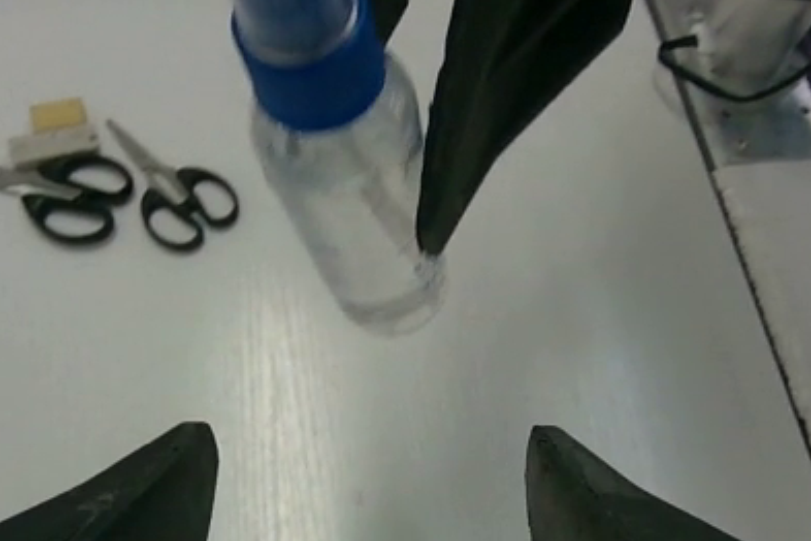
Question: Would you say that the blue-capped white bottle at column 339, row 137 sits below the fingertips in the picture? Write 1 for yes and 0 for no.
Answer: 0

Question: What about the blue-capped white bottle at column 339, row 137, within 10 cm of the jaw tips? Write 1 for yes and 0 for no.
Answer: 1

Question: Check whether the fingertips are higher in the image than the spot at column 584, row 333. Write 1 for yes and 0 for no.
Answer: 0

